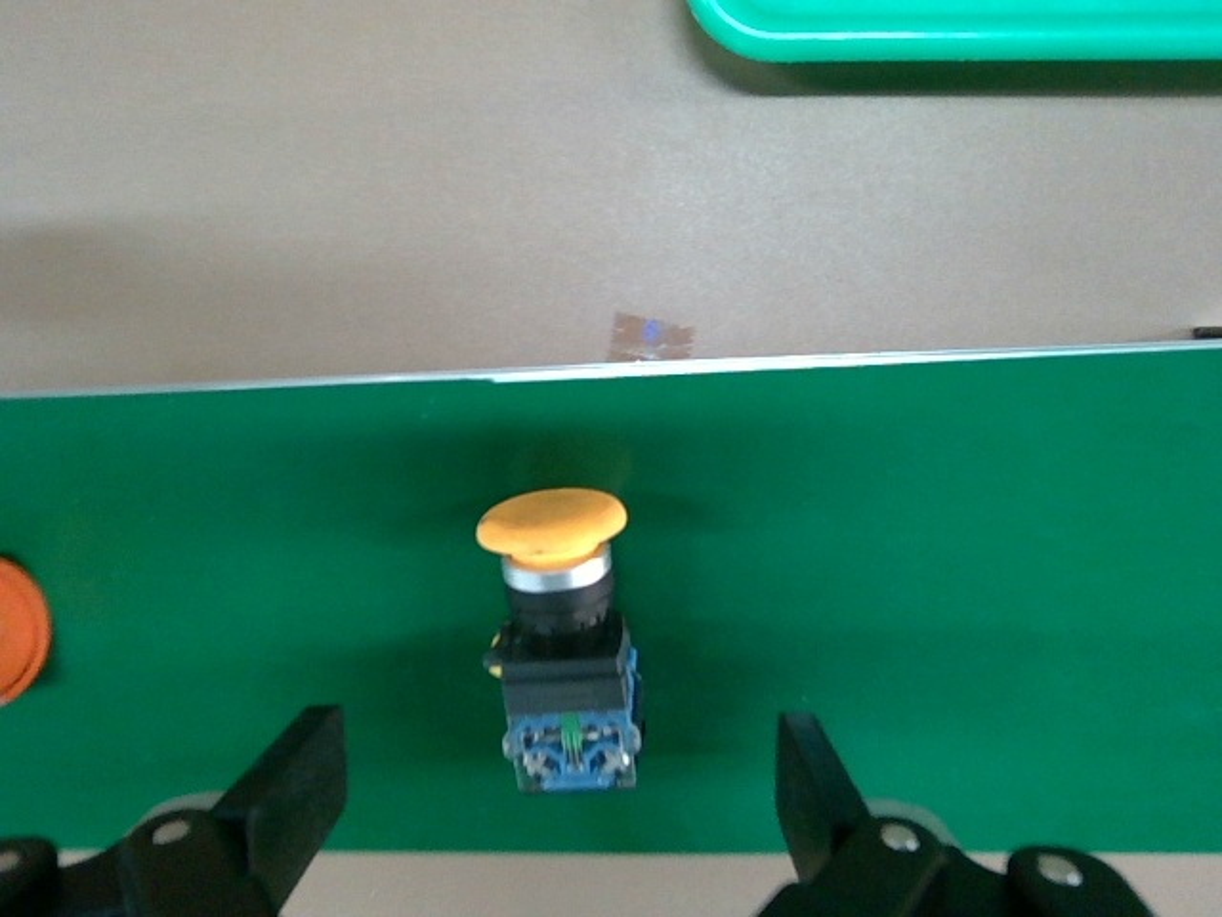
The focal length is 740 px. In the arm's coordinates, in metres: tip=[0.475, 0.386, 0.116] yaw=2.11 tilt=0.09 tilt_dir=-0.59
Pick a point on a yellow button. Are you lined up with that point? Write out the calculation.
Yellow button: at (554, 640)
Where the gripper would land: (572, 708)
Gap right in the image ~ -0.005 m
Gap up in the image ~ 0.013 m
Image right, in the arm's axes = (cos(yaw), sin(yaw)) = (cos(2.11), sin(2.11)) = (-0.513, 0.858)
Image up, in the arm's axes = (-sin(yaw), cos(yaw)) = (-0.858, -0.513)
Move = gap right * image right + gap up * image up = -0.005 * (-0.513, 0.858) + 0.013 * (-0.858, -0.513) = (-0.009, -0.011) m
New position = tip + move = (0.475, 0.386) + (-0.009, -0.011) = (0.466, 0.375) m
Length of the move = sqrt((-0.009)**2 + (-0.011)**2) = 0.014 m
Lined up (within 0.02 m)? 0.014 < 0.02, so yes
